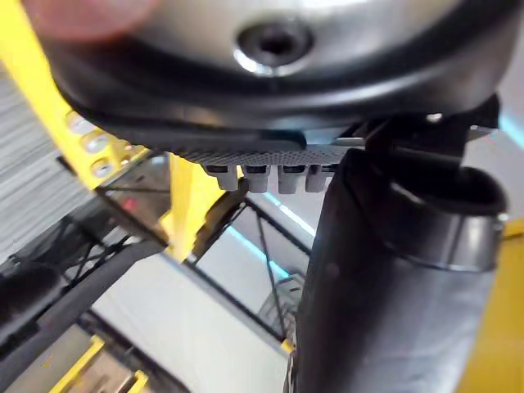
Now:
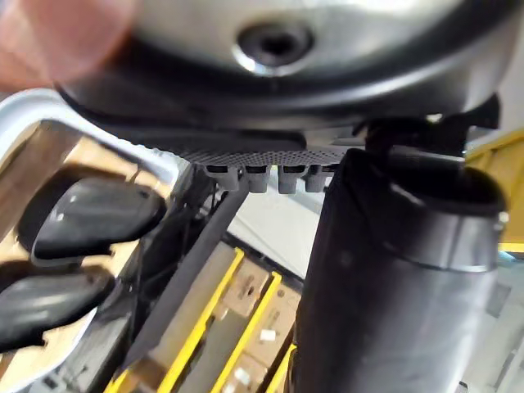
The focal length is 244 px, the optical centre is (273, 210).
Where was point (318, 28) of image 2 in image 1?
moved
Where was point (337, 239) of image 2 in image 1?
on the gripper
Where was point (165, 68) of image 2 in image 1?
on the gripper
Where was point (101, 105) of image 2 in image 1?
on the gripper
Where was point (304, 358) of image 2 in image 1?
on the gripper
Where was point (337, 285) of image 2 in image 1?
on the gripper
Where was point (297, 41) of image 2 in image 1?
on the gripper
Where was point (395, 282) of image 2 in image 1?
on the gripper
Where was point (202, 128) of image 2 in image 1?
on the gripper
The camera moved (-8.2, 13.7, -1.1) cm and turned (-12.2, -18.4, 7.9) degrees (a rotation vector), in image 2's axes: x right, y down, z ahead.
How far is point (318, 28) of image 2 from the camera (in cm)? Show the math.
Match in image 1: it moved, so can't triangulate
Depth ≈ 3.8 cm
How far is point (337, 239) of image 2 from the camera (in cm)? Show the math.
Match in image 1: it moves with the camera, so can't triangulate
Depth ≈ 5.3 cm
